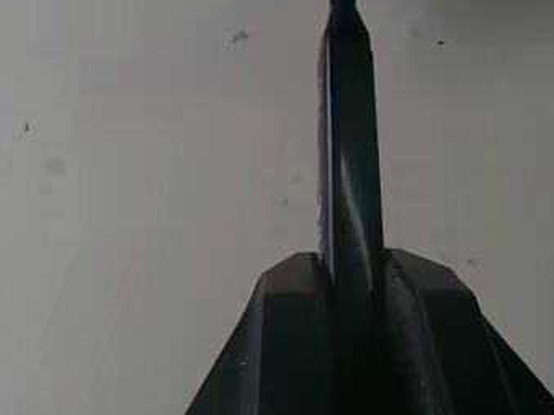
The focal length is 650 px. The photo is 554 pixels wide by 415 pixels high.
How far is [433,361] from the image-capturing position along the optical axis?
0.217ft

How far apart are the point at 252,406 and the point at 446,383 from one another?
19 millimetres

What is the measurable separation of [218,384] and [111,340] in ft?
0.298

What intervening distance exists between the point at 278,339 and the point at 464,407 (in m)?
0.020

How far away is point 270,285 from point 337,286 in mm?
12

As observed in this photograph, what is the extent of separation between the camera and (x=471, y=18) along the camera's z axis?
0.191m

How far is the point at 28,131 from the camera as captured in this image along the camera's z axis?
0.200 m

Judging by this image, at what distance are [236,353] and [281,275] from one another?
1.5 cm

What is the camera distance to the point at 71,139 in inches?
7.66

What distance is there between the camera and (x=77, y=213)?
0.583 feet

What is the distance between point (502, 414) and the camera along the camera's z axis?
61mm

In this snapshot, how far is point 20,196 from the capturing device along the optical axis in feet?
0.606

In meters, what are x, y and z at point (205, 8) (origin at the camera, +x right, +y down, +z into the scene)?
(-0.024, -0.066, 0.216)

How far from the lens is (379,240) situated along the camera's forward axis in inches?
3.54

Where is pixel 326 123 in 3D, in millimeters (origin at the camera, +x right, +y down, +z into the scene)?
(8, -13, 99)

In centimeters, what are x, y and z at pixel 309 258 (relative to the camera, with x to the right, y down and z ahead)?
(0.5, 0.7, 9.0)

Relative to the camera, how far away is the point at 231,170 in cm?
17.6
